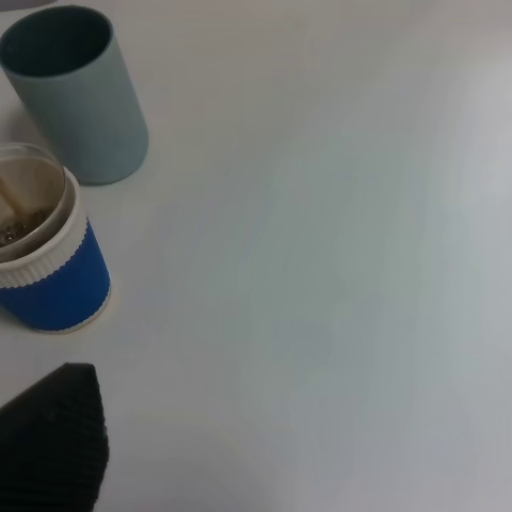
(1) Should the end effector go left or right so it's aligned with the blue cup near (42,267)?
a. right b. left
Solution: b.
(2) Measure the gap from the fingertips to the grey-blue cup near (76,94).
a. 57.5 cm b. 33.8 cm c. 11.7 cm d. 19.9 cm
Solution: b.
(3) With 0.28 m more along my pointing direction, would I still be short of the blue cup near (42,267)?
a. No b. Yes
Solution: a.
